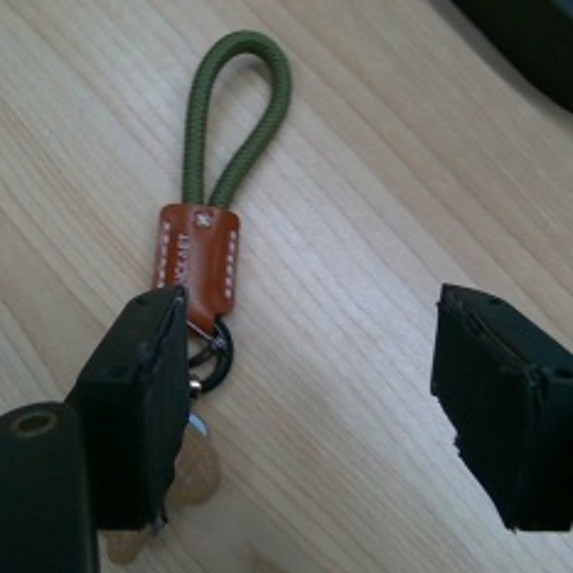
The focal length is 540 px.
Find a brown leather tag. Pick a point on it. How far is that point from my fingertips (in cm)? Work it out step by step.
Where the fingertips would meet: pixel (309, 325), depth ~ 11.2 cm
Brown leather tag: pixel (197, 244), depth ~ 16.2 cm
Forward = object depth - fingertip depth = 16.2 - 11.2 = 5.0 cm
Right of the fingertips ~ -3.0 cm
Down from the fingertips ~ -2.2 cm
Total distance = sqrt(forward**2 + right**2 + down**2) = sqrt(5.0**2 + (-3.0)**2 + (-2.2)**2) = 6.2 cm
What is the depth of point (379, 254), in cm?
17.7
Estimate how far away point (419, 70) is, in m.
0.19
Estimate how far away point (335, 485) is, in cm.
16.2
